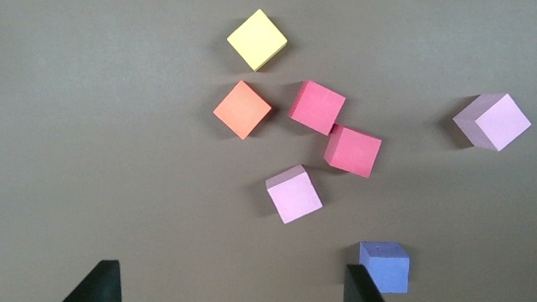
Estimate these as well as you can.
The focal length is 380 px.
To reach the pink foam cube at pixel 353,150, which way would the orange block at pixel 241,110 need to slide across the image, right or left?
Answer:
Right.
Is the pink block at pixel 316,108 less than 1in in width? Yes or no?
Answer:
No.
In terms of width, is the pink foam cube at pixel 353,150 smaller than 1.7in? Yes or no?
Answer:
No.
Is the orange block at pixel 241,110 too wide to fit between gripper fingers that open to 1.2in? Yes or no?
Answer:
Yes.
